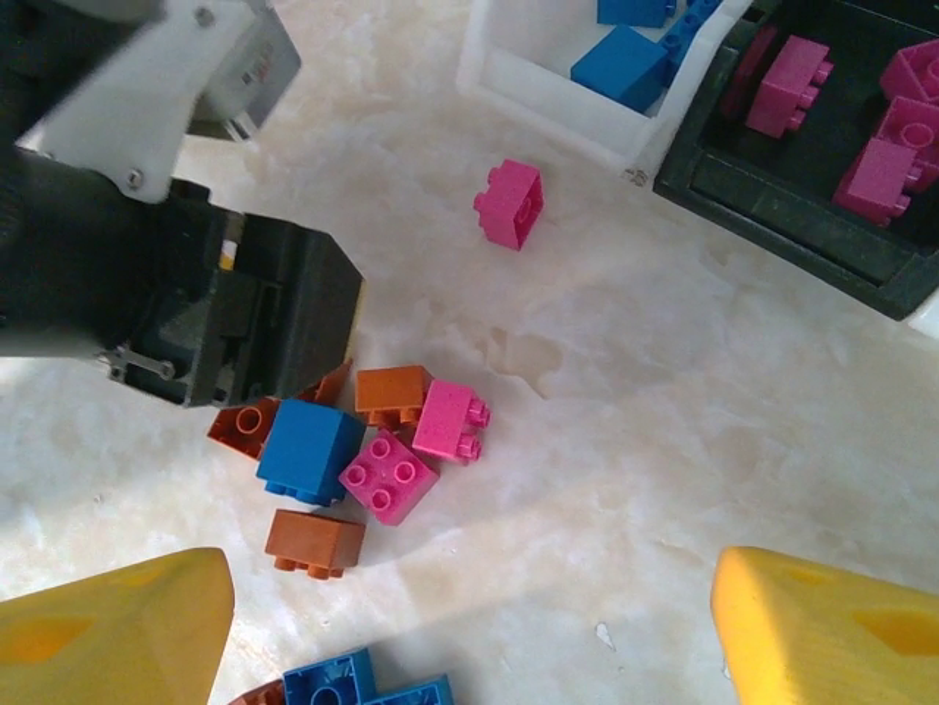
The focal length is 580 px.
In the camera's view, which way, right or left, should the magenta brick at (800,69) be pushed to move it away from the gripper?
right
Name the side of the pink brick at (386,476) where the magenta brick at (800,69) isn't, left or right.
left
